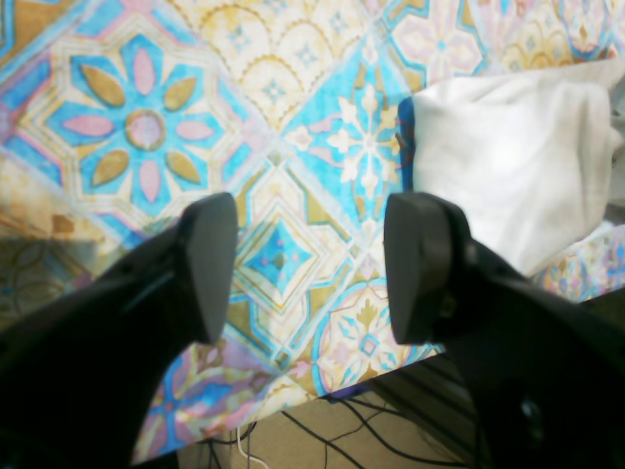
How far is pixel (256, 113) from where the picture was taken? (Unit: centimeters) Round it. 18cm
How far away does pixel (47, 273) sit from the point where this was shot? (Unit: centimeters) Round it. 14cm
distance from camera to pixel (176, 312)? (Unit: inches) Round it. 3in
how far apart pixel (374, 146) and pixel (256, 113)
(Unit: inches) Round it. 3in
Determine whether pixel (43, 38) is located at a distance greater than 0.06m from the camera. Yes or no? yes
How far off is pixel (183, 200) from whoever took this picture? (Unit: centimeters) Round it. 17cm
